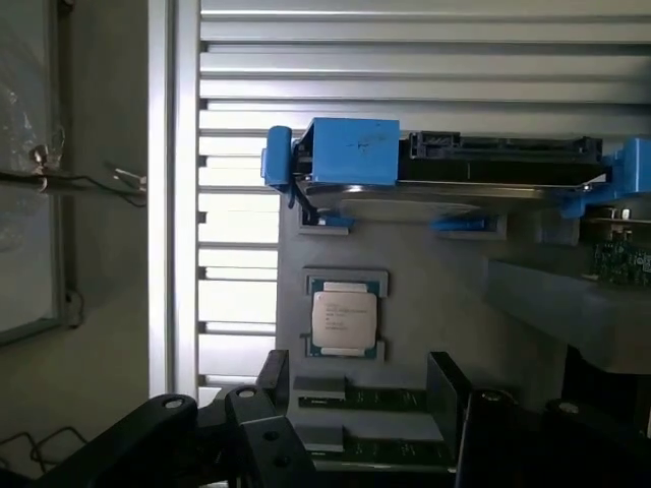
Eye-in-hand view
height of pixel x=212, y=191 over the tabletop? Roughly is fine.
0 centimetres
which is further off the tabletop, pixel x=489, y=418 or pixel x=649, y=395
pixel x=489, y=418
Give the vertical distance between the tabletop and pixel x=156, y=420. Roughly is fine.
20 centimetres
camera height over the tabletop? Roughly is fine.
28 centimetres
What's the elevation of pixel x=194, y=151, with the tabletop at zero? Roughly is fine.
0 centimetres
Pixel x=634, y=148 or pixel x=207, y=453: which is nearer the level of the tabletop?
pixel x=634, y=148
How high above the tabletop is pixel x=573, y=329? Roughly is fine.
12 centimetres
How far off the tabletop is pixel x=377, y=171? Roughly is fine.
16 centimetres
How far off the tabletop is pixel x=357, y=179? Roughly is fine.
16 centimetres
